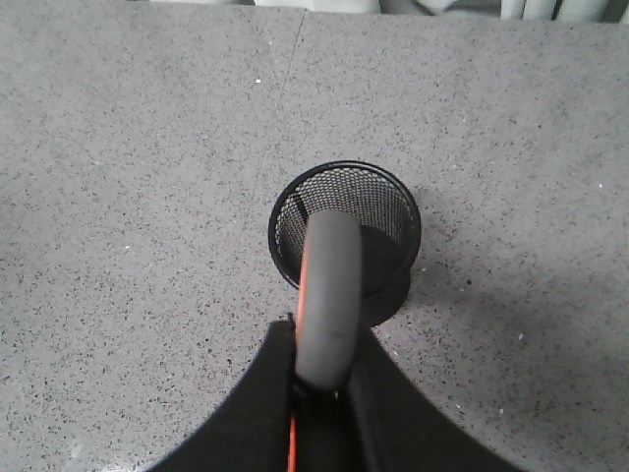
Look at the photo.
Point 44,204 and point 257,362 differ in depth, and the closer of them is point 257,362.
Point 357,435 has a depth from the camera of 8 cm.
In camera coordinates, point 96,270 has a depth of 40 cm.
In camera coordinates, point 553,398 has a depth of 31 cm.
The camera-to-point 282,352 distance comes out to 10 cm.
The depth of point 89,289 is 39 cm.
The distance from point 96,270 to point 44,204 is 9 cm.
